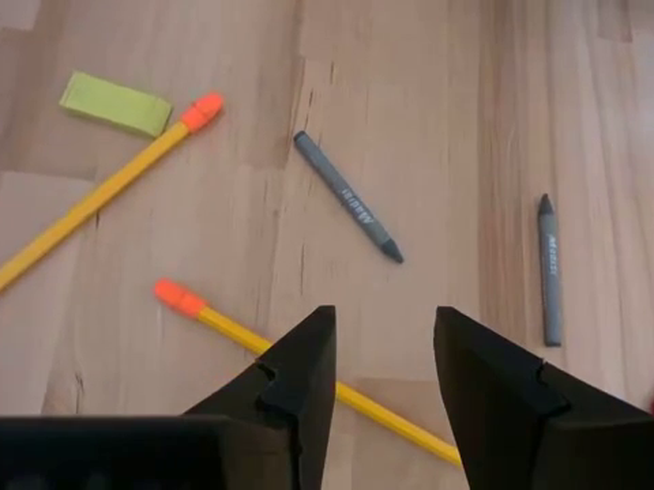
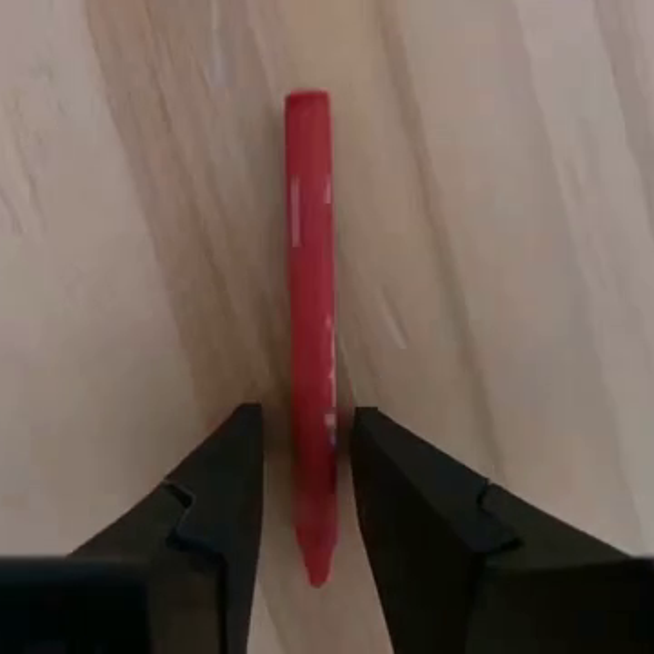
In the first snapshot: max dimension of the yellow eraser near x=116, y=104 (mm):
52
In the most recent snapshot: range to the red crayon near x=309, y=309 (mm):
96
